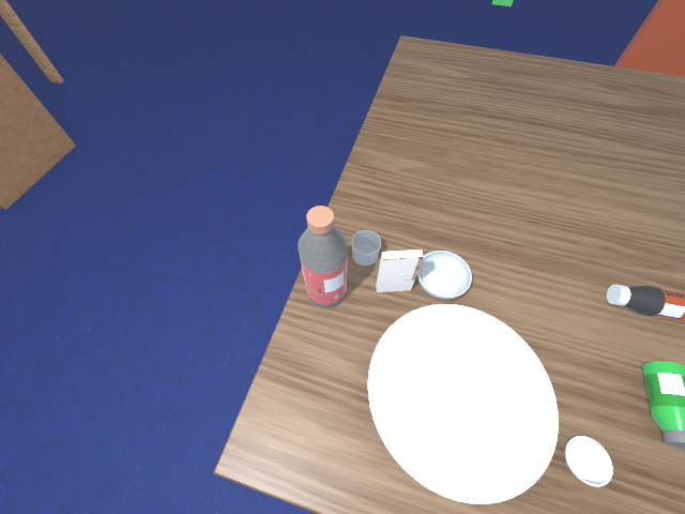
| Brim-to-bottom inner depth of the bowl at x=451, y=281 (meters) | 0.018 meters |
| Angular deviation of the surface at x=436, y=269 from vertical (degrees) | 90 deg |
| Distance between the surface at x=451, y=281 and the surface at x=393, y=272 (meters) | 0.114 meters |
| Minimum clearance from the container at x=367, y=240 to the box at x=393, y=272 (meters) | 0.036 meters |
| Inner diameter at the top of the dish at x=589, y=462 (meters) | 0.046 meters |
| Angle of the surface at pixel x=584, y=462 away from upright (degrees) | 90 deg |
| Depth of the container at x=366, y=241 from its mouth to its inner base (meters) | 0.034 meters |
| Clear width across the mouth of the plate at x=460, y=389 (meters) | 0.228 meters |
